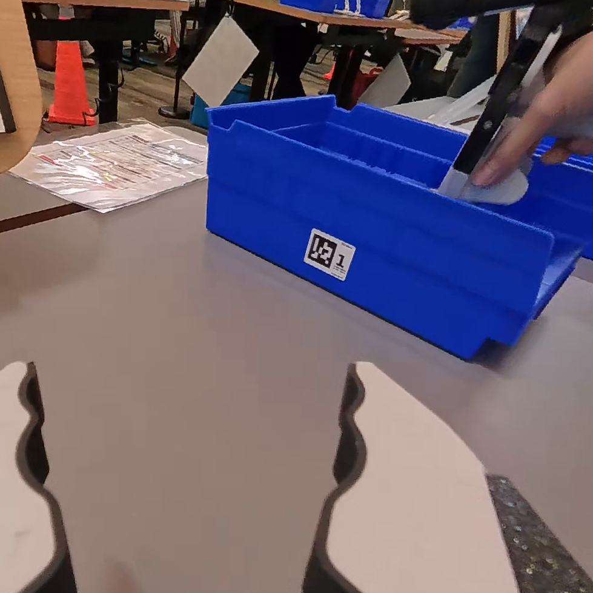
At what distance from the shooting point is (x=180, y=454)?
24.0cm

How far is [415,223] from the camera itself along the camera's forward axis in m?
0.376

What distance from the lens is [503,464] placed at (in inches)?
11.95

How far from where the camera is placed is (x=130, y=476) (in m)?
0.218

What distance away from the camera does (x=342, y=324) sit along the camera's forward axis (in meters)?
0.398

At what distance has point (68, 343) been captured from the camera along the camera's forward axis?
0.962ft
